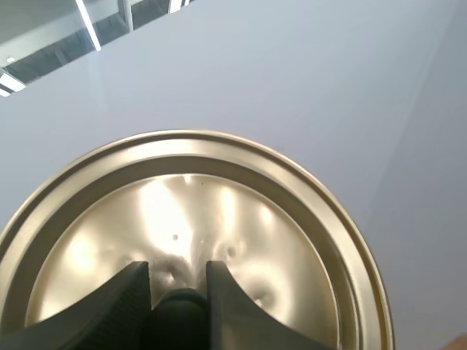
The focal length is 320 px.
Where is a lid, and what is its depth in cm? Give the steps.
Position in the image: (178, 199)
Opposite edges: (5, 230), (377, 269)
Size in pixels = sqrt((377 - 5)**2 + (269 - 230)**2) = 374 px
Real size ~ 15.7 cm
Distance = focal length * real size / size in pixels = 320 * 15.7 / 374 = 13.4 cm
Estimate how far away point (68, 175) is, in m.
0.144
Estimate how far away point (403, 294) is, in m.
0.603
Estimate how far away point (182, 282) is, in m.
0.139
